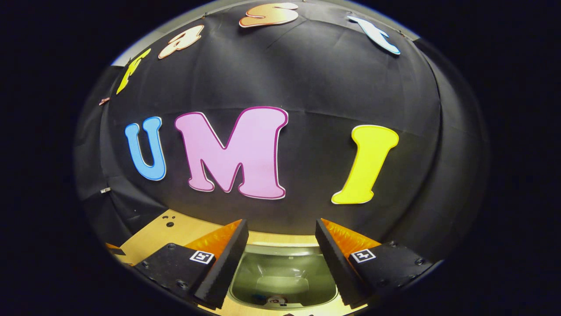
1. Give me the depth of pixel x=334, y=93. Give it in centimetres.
Measured from the camera, pixel x=334, y=93 is 28.8 centimetres away.
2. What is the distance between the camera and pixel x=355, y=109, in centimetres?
Relative to the camera, pixel x=355, y=109 sits at a depth of 29.8 centimetres.
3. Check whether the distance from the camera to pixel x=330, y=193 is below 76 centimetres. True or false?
True.
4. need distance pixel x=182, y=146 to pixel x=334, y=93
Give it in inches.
Measured point to point, pixel x=182, y=146 and pixel x=334, y=93 are 18.9 inches apart.
